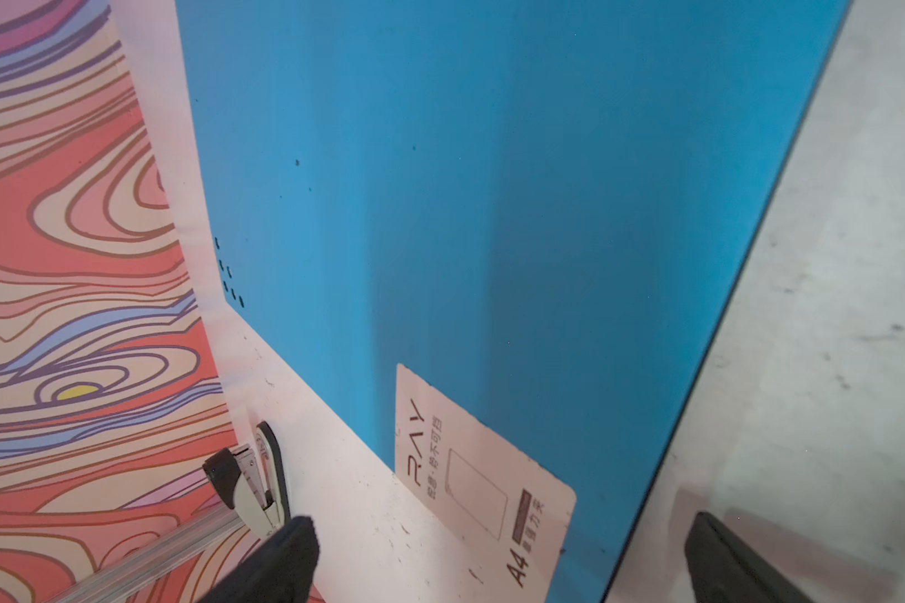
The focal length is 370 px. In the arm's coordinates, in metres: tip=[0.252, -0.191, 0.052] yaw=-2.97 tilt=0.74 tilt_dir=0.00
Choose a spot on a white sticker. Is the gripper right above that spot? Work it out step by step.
White sticker: at (486, 489)
Where the gripper would land: (547, 487)
Gap right in the image ≈ -0.023 m
Gap up in the image ≈ -0.013 m
Image right, in the arm's axes = (cos(yaw), sin(yaw)) = (cos(-2.97), sin(-2.97)) = (-0.985, -0.171)
Image up, in the arm's axes = (-sin(yaw), cos(yaw)) = (0.171, -0.985)
Move = gap right × image right + gap up × image up = -0.023 × (-0.985, -0.171) + (-0.013) × (0.171, -0.985) = (0.020, 0.017) m
Target = tip + move = (0.252, -0.191) + (0.020, 0.017) = (0.272, -0.174) m
Distance to move = √(0.020² + 0.017²) = 0.026 m
Lined up (within 0.02 m)? 0.026 ≥ 0.02, so no
